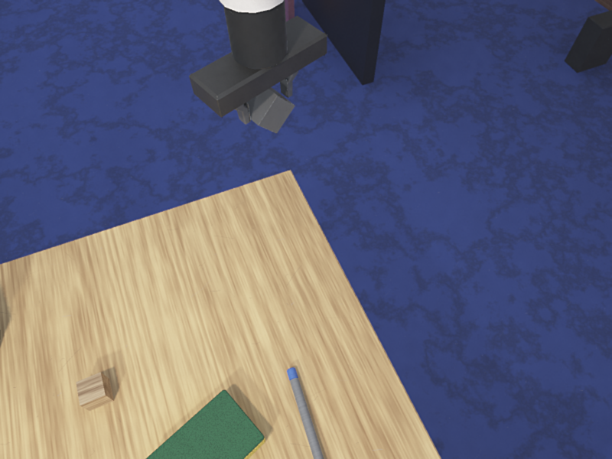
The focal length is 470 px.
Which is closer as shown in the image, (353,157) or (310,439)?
(310,439)

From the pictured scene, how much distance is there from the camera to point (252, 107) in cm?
57.4

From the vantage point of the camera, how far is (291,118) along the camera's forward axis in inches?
79.67

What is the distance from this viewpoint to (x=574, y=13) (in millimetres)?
2425

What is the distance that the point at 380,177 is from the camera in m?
1.851

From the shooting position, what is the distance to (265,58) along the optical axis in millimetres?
496

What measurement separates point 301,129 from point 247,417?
5.266 feet

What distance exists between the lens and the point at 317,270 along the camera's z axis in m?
0.636

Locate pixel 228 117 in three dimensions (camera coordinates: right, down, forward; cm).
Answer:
(-33.3, -48.1, 203.0)

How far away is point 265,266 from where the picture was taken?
2.099 ft

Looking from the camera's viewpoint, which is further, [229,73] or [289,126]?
[289,126]

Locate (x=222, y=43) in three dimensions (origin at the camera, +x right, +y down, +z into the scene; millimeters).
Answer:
(-407, -901, 2299)

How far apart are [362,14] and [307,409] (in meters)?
1.755

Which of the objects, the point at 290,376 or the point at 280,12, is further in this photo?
the point at 290,376

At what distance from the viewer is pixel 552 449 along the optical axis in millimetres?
1324

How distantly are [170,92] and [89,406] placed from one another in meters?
1.820

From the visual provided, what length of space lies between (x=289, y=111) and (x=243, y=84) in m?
0.104

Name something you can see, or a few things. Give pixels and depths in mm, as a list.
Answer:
- cube [270,109]: 566 mm
- block [94,392]: 524 mm
